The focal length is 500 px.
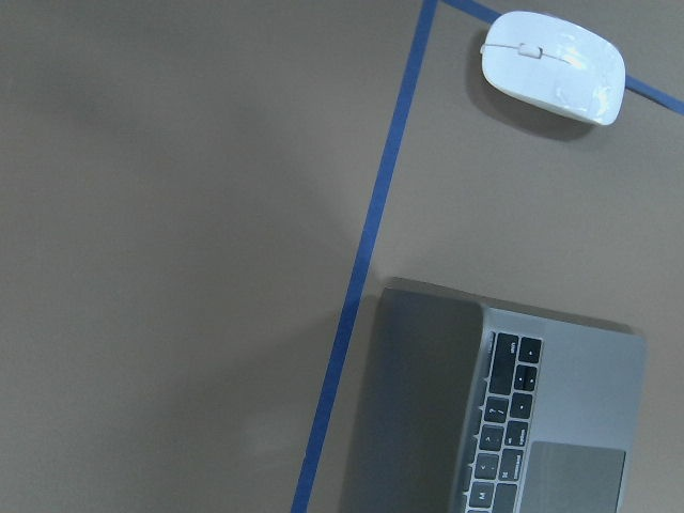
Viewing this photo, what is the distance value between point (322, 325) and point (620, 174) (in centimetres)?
24.9

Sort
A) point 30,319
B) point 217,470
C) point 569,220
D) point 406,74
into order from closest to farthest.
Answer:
1. point 30,319
2. point 217,470
3. point 406,74
4. point 569,220

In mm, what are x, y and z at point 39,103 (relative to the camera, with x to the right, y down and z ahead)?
(-163, -84, 266)

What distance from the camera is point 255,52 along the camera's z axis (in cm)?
29.7

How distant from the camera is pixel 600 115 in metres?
0.34

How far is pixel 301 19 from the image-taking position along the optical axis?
0.30m

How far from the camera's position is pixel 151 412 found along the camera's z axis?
28.2 cm

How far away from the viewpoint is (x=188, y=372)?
0.943 ft

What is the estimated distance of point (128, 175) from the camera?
27.8 cm

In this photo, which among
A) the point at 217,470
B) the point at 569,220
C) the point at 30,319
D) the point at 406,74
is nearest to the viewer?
the point at 30,319

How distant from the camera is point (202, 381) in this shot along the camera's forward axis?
290mm

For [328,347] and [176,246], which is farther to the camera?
[328,347]

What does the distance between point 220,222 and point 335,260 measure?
0.07 metres

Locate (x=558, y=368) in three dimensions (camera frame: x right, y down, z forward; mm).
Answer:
(146, 74, 335)

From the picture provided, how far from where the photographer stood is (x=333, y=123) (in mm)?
311

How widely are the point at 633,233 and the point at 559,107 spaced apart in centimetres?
11.8

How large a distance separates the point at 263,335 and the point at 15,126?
176 mm

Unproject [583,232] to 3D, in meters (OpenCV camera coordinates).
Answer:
(0.174, -0.019, 0.358)

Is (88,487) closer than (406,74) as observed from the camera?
Yes

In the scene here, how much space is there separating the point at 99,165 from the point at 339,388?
0.625ft

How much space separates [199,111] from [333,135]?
81mm

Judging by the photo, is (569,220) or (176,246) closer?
(176,246)

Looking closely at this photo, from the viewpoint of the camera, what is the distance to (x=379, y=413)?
0.29 m
